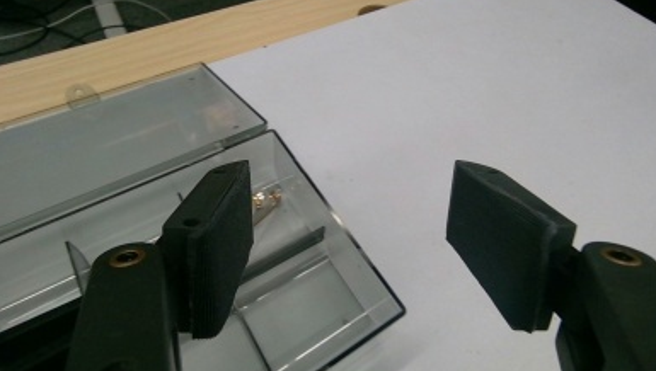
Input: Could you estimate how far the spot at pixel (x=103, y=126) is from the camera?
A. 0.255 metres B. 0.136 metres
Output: A
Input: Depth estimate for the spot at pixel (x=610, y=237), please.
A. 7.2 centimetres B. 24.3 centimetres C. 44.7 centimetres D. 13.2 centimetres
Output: B
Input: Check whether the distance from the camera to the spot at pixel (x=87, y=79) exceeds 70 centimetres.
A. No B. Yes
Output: A
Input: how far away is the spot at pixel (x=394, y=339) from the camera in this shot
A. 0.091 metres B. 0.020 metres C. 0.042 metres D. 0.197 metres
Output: D
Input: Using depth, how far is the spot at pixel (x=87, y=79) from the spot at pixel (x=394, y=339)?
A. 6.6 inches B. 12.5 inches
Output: B
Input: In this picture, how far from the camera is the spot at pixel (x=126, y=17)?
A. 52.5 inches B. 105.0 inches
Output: A
